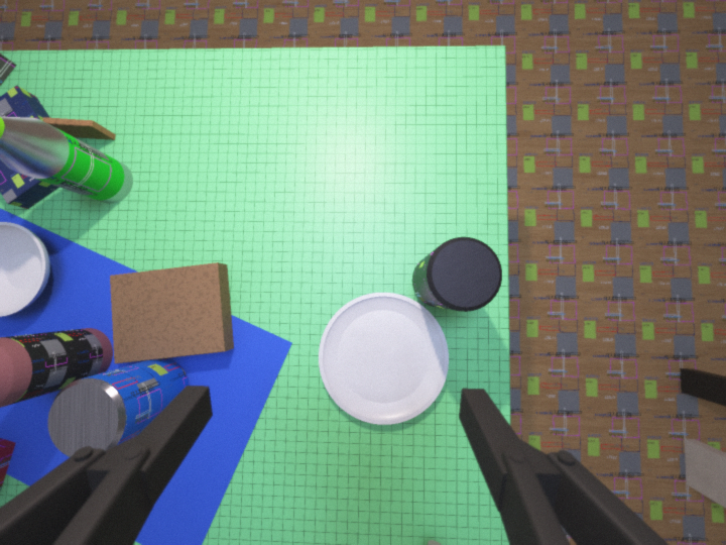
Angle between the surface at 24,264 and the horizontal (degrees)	0 deg
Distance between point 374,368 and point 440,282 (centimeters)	16.6 centimetres
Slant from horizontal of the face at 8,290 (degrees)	27 deg
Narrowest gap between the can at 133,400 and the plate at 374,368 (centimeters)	16.3 centimetres
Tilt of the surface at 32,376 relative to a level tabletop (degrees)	90 deg
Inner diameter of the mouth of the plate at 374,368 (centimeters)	14.5 centimetres
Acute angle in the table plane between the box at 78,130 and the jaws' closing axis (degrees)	4 deg
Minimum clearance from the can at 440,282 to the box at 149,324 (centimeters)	22.8 centimetres
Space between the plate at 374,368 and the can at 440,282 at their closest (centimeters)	0.5 centimetres
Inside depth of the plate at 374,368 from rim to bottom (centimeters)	0.9 centimetres
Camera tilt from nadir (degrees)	5 deg
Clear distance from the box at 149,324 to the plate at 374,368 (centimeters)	10.7 centimetres
